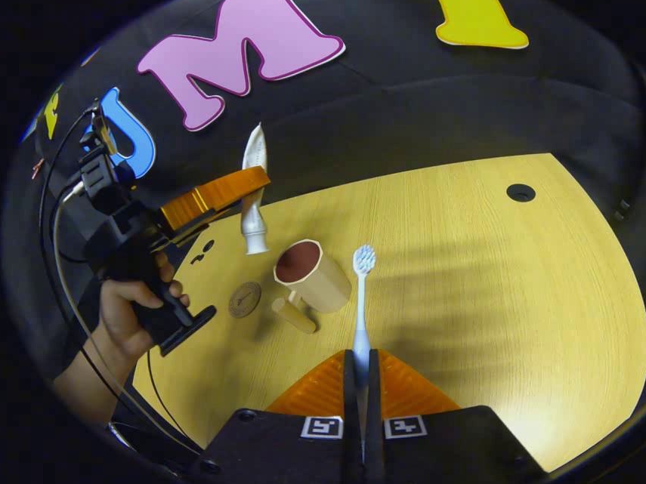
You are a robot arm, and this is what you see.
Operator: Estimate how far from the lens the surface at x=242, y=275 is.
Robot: 52.9 centimetres.
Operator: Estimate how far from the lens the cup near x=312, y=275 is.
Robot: 29.1 centimetres.
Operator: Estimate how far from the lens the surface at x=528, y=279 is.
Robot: 22.3 centimetres.
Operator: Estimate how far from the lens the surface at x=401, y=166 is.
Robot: 48.5 centimetres.
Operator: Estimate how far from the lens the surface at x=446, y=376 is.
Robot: 20.5 centimetres.
